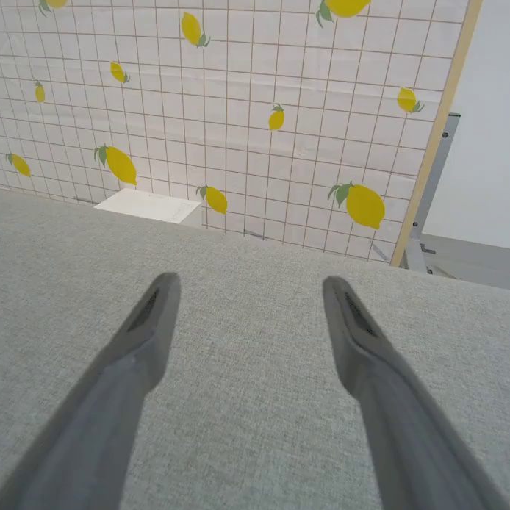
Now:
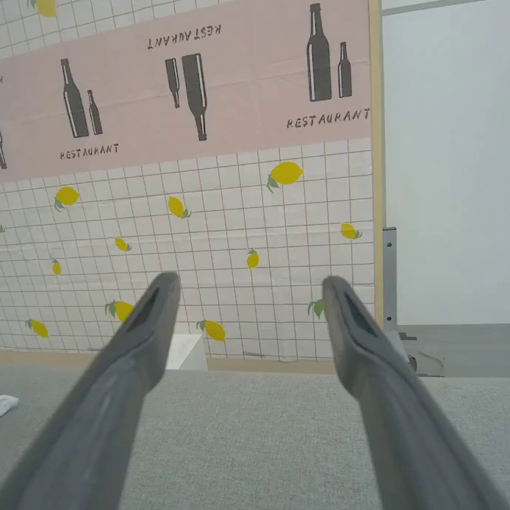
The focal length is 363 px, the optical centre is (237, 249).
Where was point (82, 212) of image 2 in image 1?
[72, 20]
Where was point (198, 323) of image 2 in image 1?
[199, 189]
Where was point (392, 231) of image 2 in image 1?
[455, 117]
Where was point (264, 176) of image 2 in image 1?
[315, 0]
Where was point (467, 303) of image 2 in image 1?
[509, 223]
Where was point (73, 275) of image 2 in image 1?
[59, 105]
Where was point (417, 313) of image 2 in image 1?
[448, 220]
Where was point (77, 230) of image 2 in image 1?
[65, 45]
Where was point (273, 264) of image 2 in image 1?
[300, 129]
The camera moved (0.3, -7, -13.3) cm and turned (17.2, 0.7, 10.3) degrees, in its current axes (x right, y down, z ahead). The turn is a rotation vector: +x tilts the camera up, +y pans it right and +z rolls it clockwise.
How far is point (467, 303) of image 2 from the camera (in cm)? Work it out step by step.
In image 1: (509, 223)
Lens distortion: small
Corrected for the turn = (509, 223) rotated by (-17.2, -0.7, -10.3) degrees = (504, 284)
Shift in x = 504 - 467 = 37 px
Pixels from centre = 504 - 237 = 267 px
Depth = (focal length · move right - pixels from centre · move ahead) / shift = (363 · 0.3 - 267 · (-13.3)) / 37 = (108.9 - (-3551.1)) / 37 = 3660 / 37 = 98.9 cm
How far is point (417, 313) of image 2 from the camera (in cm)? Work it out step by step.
In image 1: (448, 220)
Lens distortion: small
Corrected for the turn = (448, 220) rotated by (-17.2, -0.7, -10.3) degrees = (445, 292)
Shift in x = 445 - 417 = 28 px
Pixels from centre = 445 - 237 = 208 px
Depth = (focal length · move right - pixels from centre · move ahead) / shift = (363 · 0.3 - 208 · (-13.3)) / 28 = (108.9 - (-2766.4)) / 28 = 2875.3 / 28 = 102.7 cm
